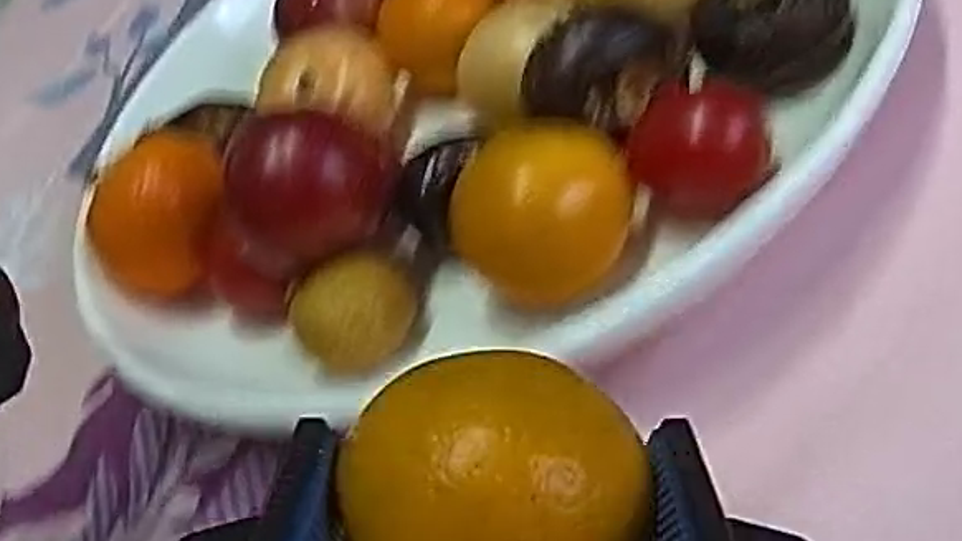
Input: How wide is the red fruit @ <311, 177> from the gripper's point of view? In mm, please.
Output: 39
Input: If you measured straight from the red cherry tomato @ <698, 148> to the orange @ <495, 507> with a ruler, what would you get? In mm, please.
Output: 118
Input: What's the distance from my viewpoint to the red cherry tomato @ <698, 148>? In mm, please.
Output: 207
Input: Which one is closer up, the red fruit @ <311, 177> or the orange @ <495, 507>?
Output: orange
